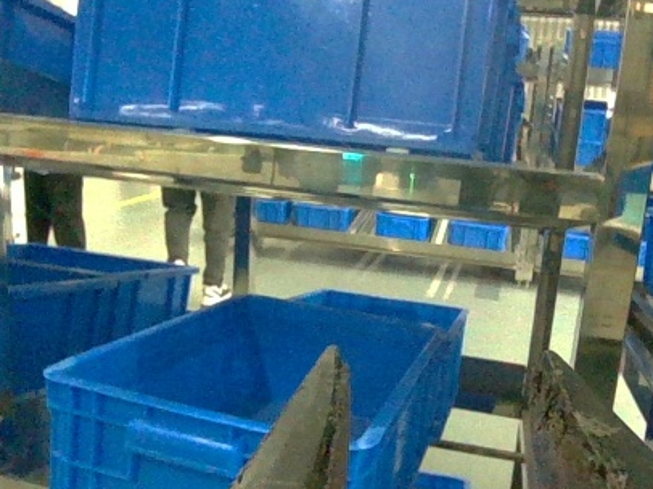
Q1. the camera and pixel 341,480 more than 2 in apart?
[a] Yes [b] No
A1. [a] Yes

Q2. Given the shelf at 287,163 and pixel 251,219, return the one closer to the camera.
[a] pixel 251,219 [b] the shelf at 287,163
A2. [b] the shelf at 287,163

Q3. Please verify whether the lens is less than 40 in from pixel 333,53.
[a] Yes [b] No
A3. [a] Yes

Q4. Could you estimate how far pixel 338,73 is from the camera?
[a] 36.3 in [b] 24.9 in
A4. [b] 24.9 in

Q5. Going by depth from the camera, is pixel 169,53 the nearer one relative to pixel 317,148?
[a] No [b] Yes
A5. [a] No

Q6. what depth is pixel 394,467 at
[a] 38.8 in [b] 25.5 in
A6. [b] 25.5 in

